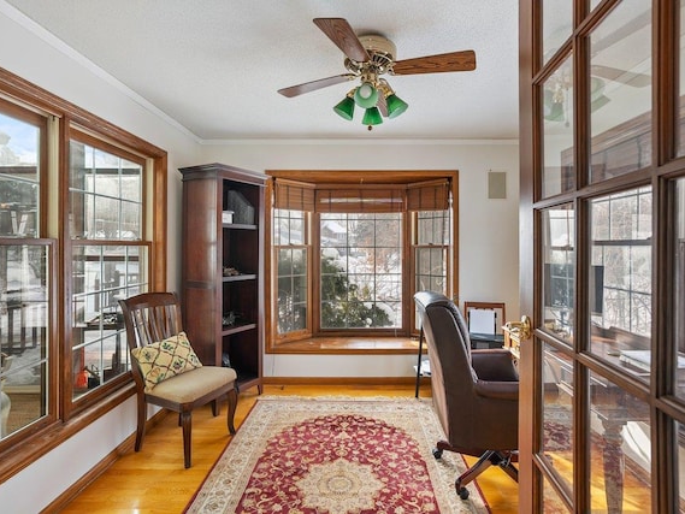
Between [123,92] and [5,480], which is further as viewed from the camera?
[123,92]

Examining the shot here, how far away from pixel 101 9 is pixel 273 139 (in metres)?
1.91

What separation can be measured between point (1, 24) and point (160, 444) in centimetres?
255

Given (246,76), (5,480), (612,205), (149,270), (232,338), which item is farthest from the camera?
(232,338)

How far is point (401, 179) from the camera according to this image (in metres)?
3.83

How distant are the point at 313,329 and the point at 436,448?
1975 mm

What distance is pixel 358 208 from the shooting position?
395 centimetres

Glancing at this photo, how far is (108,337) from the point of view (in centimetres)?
258

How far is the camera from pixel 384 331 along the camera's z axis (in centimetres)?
399

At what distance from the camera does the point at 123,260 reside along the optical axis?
2.74 m

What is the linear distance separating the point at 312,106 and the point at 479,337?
243 centimetres

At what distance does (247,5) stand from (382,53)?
67 centimetres

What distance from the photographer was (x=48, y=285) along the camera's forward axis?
2026 mm

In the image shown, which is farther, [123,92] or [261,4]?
[123,92]

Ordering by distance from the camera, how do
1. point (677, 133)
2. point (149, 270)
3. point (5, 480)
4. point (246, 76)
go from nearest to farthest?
point (677, 133) < point (5, 480) < point (246, 76) < point (149, 270)

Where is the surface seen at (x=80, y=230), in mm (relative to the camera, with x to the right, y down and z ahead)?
(-1651, -167, 2342)

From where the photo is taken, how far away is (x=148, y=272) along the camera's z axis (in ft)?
9.77

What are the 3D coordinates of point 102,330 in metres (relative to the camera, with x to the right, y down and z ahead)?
(-1.62, 0.50, 2.51)

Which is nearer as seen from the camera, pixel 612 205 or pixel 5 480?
pixel 612 205

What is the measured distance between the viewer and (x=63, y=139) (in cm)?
208

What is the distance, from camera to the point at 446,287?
144 inches

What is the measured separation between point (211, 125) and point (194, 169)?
492mm

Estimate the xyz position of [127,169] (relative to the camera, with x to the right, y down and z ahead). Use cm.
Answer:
(-163, -67, 281)
